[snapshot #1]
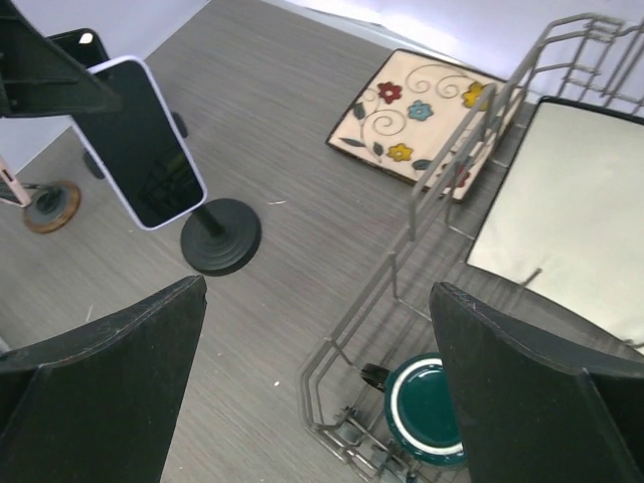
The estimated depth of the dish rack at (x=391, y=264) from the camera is thirty-four centimetres.
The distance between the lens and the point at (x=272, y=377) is forty-five centimetres.
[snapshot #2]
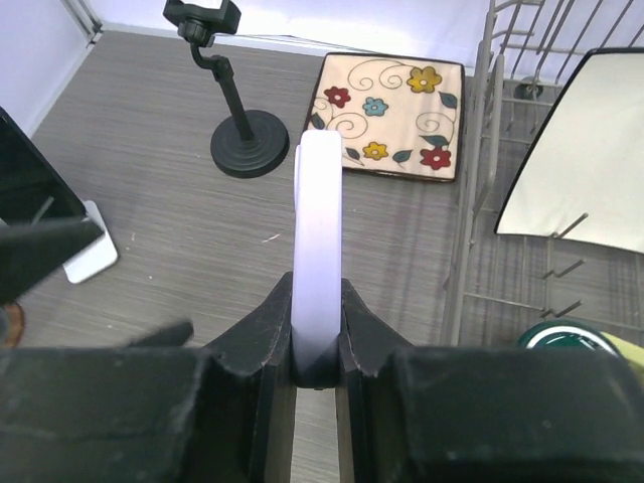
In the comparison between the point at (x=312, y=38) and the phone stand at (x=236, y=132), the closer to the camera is the phone stand at (x=236, y=132).
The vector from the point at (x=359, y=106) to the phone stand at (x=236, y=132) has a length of eighteen centimetres.
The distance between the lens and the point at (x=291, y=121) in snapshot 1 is sixty-one centimetres.
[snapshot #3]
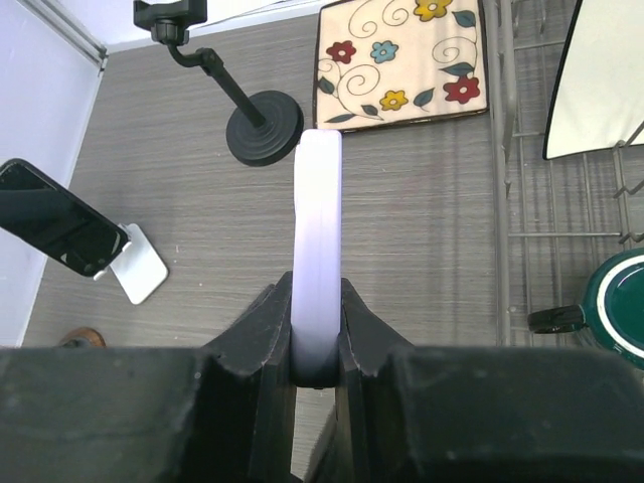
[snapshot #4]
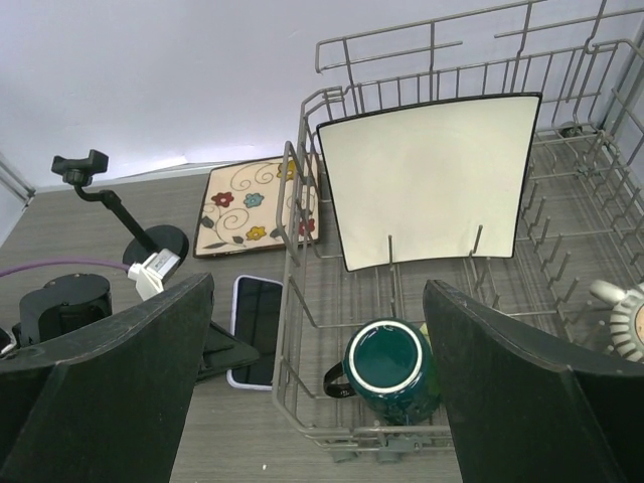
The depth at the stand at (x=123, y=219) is fifty-nine centimetres.
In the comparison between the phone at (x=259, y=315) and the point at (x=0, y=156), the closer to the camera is the phone at (x=259, y=315).
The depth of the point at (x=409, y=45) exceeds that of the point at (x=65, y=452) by fifty-two centimetres.
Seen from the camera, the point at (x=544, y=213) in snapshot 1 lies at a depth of thirty-two centimetres.
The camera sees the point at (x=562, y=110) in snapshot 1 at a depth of twenty-five centimetres.
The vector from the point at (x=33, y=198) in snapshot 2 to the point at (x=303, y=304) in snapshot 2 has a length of forty-seven centimetres.
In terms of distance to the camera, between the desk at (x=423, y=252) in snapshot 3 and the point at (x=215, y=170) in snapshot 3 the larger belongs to the point at (x=215, y=170) in snapshot 3.
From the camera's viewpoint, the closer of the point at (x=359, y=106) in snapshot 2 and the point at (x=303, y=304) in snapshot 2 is the point at (x=303, y=304) in snapshot 2.
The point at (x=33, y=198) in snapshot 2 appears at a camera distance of forty-four centimetres.
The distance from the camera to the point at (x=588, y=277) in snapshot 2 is forty-five centimetres.
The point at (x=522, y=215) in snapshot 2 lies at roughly forty-one centimetres from the camera.
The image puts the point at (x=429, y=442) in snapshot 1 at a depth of twenty-nine centimetres.
